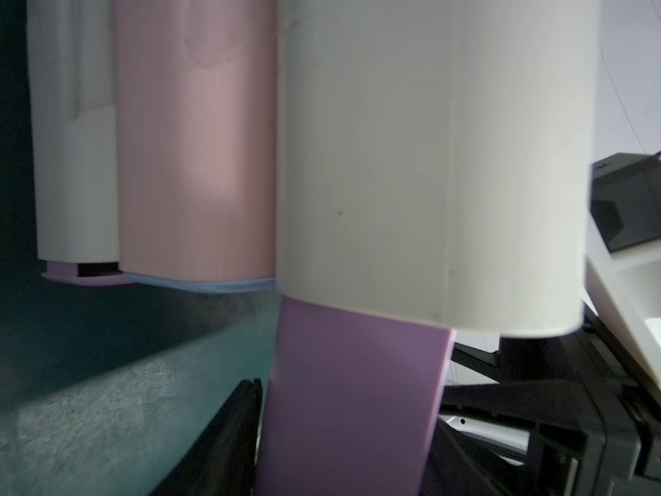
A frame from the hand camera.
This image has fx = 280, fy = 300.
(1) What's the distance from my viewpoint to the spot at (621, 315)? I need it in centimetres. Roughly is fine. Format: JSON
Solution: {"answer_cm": 11}
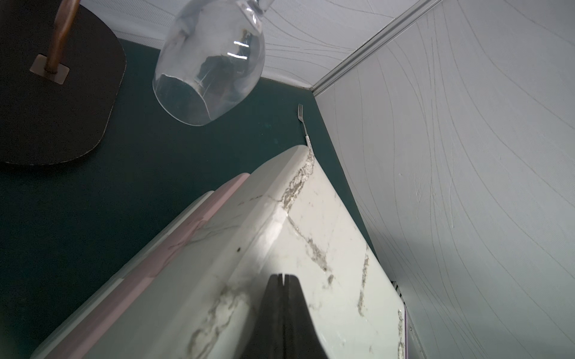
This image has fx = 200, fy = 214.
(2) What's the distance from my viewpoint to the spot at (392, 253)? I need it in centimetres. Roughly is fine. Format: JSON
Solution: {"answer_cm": 68}
